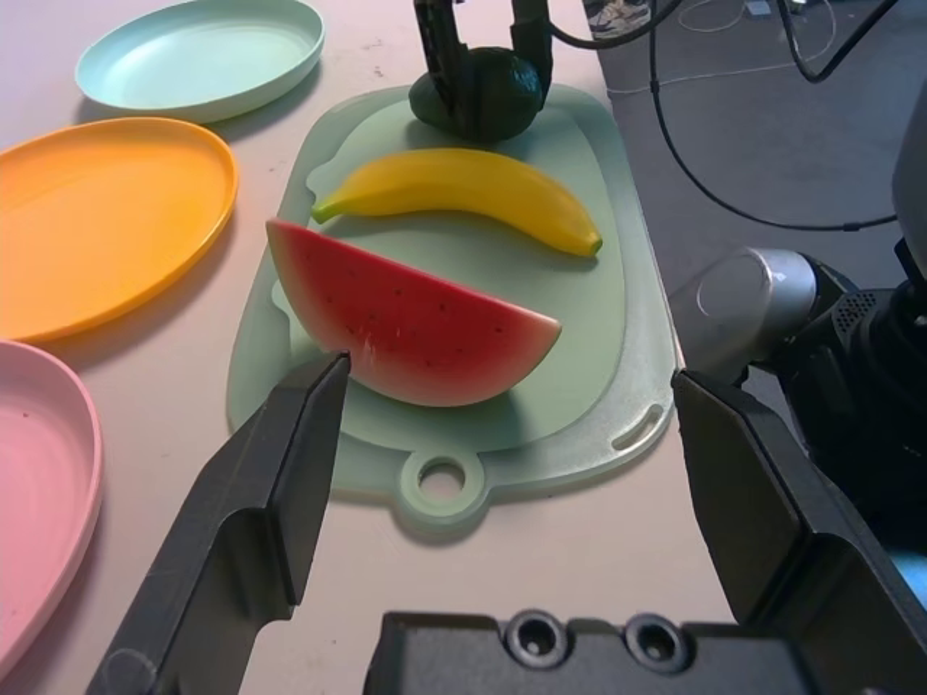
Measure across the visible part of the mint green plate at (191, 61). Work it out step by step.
Actual span ≈ 18.5 cm
Edge pixels: (80, 61), (316, 61)
Span in pixels = 316 − 80 = 236 px
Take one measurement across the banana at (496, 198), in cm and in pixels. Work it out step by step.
Actual span ≈ 13.7 cm
Edge pixels: (347, 179), (585, 210)
Span in pixels = √((585 − 347)² + (210 − 179)²) = 240 px
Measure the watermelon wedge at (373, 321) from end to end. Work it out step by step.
Actual span ≈ 10.6 cm
Edge pixels: (283, 289), (525, 377)
Span in pixels = √((525 − 283)² + (377 − 289)²) = 258 px
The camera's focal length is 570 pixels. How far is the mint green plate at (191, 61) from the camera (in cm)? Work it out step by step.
Distance = focal length × actual span ÷ span in pixels = 570 × 18.5 ÷ 236 = 44.7 cm
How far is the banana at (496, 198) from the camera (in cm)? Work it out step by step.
Distance = focal length × actual span ÷ span in pixels = 570 × 13.7 ÷ 240 = 32.5 cm
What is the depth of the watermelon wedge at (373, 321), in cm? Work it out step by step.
Distance = focal length × actual span ÷ span in pixels = 570 × 10.6 ÷ 258 = 23.4 cm
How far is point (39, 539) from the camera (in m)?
0.23
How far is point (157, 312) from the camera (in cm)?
30.9
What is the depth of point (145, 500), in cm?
24.0
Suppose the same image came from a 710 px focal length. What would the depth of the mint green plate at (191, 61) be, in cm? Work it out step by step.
Distance = focal length × actual span ÷ span in pixels = 710 × 18.5 ÷ 236 = 55.7 cm
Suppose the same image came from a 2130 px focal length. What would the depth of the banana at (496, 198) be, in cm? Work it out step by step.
Distance = focal length × actual span ÷ span in pixels = 2130 × 13.7 ÷ 240 = 121.6 cm
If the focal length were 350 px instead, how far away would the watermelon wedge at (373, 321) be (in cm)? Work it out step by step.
Distance = focal length × actual span ÷ span in pixels = 350 × 10.6 ÷ 258 = 14.4 cm
